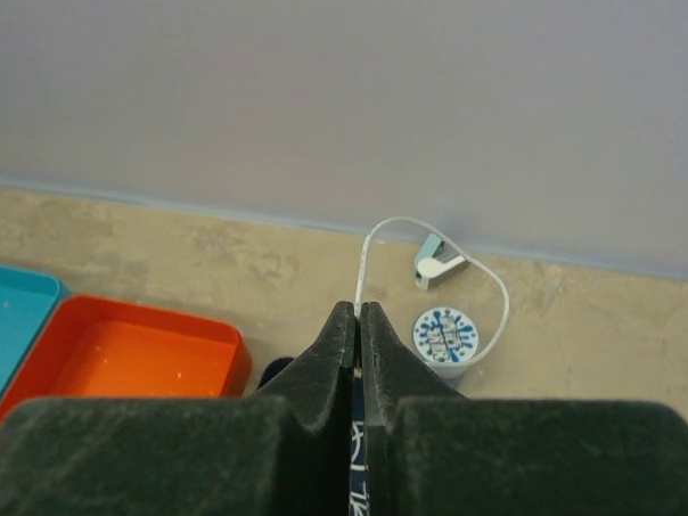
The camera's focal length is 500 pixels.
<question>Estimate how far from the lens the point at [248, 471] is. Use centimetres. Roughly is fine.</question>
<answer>3 centimeters</answer>
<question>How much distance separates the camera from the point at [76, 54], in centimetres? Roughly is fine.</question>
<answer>45 centimeters</answer>
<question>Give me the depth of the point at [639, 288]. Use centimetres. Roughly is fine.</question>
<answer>54 centimeters</answer>
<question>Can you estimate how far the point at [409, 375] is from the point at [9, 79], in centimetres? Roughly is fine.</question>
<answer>56 centimeters</answer>
